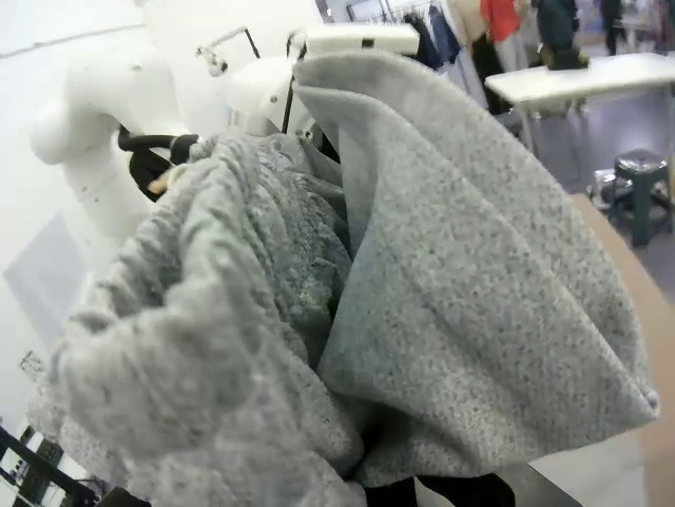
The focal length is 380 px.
Need depth of the spot at pixel [189, 37] from the camera.
=> 2.71 m
Compare the depth of the spot at pixel [641, 189] and the spot at pixel [645, 123]; which is closer to the camera?
=> The spot at pixel [641, 189]
How far is the spot at pixel [639, 141] from me, looking through this camera?
=> 2.20 m
Report the point-to-point distance between the spot at pixel [645, 123] and the spot at pixel [627, 104].
=> 0.61 m
What's the camera depth reading for the spot at pixel [627, 104]?
=> 2.80 m
Quick one: depth of the spot at pixel [519, 55]?
=> 3.04 m
